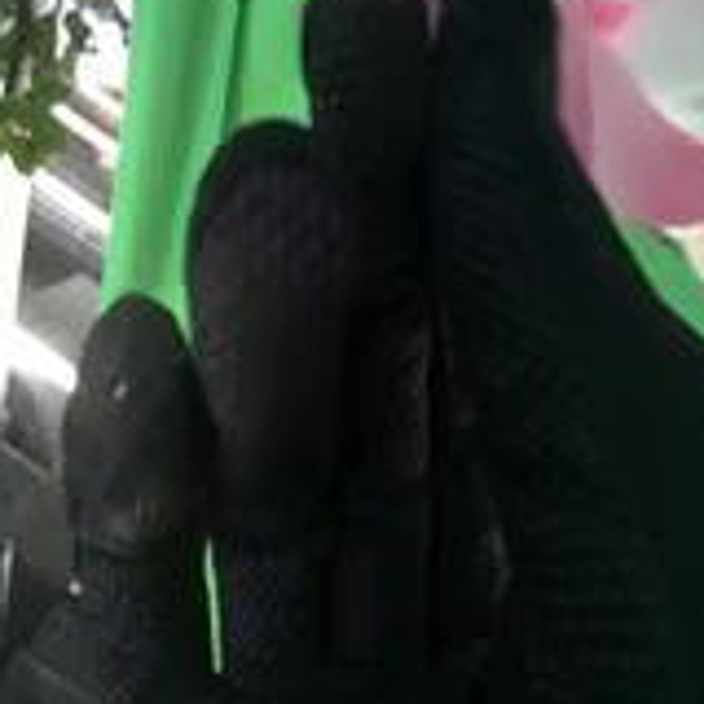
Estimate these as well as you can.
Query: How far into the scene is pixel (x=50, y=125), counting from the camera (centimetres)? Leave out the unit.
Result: 257.2
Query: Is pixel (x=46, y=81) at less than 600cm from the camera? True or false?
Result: true
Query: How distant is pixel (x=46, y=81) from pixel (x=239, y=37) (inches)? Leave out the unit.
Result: 77.8
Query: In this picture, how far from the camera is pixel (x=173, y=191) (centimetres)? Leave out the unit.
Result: 123.8
